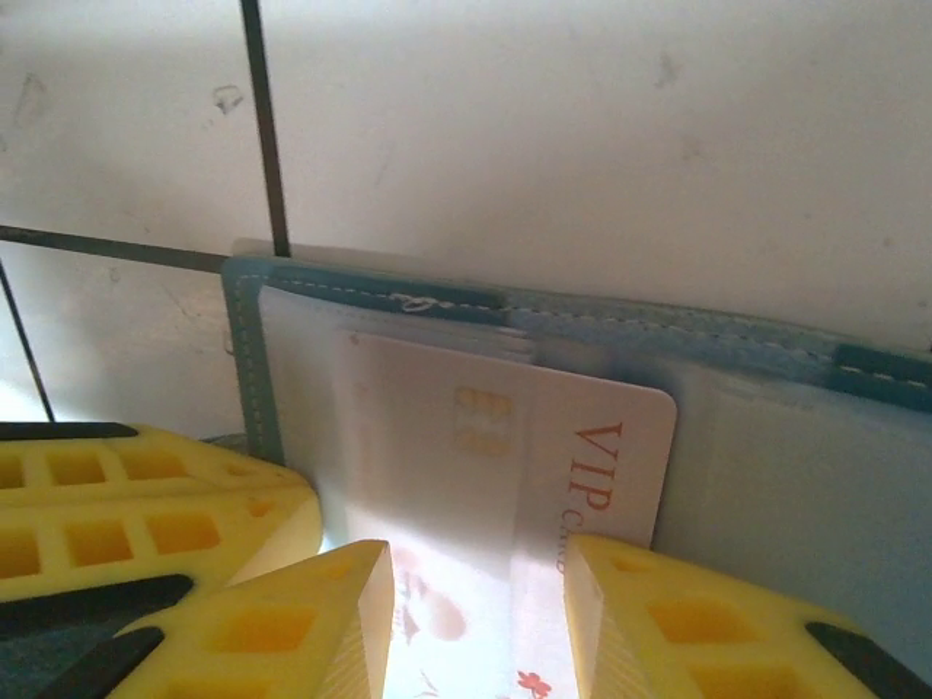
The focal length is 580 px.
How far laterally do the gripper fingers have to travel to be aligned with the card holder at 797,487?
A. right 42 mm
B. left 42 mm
A
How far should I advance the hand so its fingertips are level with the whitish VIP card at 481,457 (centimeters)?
1.0 cm
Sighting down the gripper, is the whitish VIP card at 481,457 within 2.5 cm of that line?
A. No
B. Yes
B
